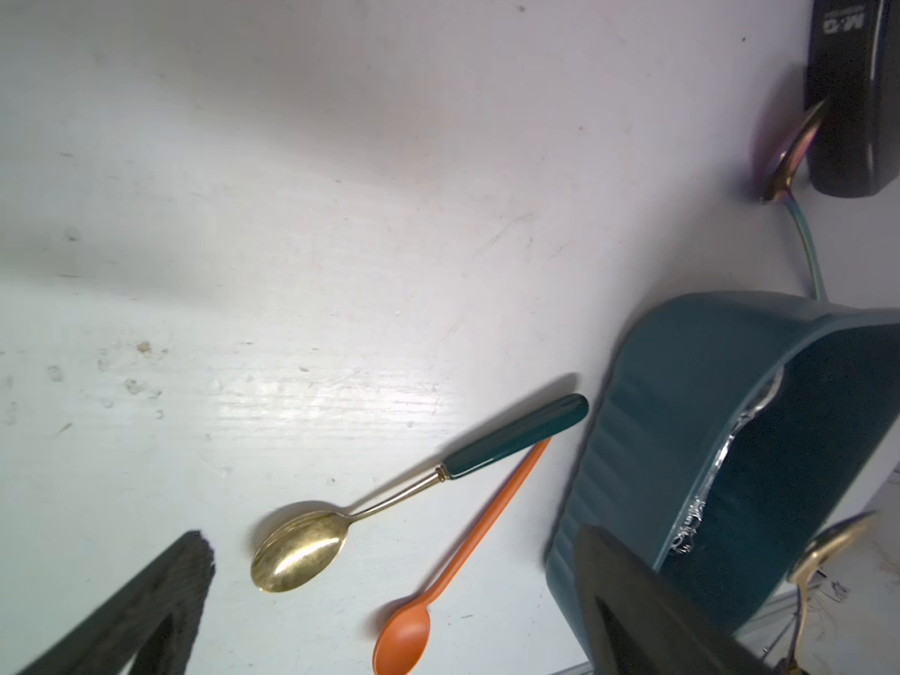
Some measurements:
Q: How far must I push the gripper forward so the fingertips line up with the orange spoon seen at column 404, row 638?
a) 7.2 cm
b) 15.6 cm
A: a
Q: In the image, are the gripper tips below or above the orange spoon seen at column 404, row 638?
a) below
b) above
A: b
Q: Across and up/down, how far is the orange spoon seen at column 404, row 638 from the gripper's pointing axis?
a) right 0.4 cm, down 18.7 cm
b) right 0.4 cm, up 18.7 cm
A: a
